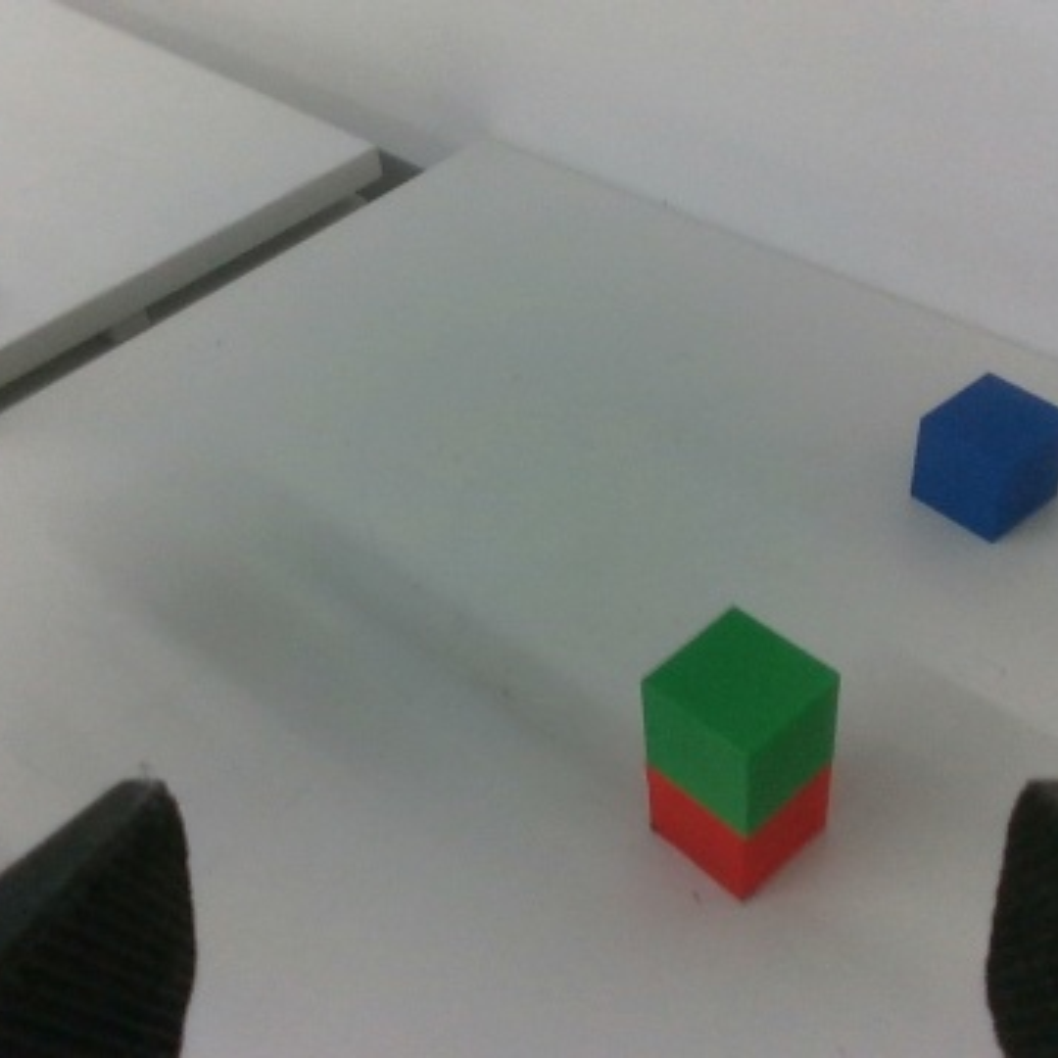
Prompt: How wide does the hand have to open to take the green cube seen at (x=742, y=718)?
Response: 7.0 centimetres

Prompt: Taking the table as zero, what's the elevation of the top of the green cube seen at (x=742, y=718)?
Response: 10.2 centimetres

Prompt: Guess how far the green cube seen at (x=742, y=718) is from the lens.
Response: 44.6 centimetres

